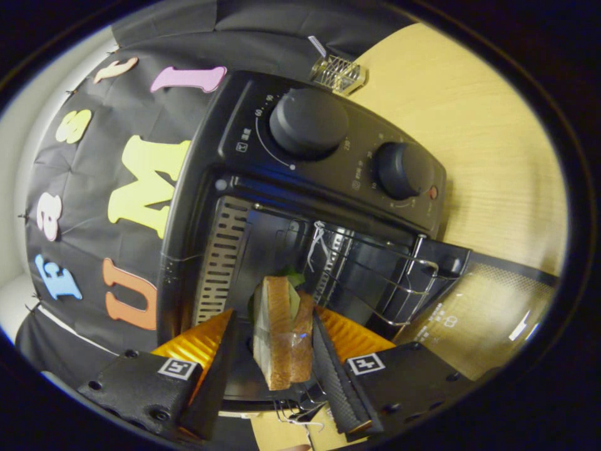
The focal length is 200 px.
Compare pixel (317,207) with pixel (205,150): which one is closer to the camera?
pixel (205,150)

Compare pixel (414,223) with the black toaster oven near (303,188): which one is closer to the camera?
black toaster oven near (303,188)

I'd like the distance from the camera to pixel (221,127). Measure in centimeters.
7.3

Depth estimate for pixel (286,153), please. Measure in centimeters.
8.4

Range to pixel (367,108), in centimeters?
28.9

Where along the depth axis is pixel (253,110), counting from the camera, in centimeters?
7.6

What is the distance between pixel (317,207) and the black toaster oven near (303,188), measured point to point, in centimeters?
1.4

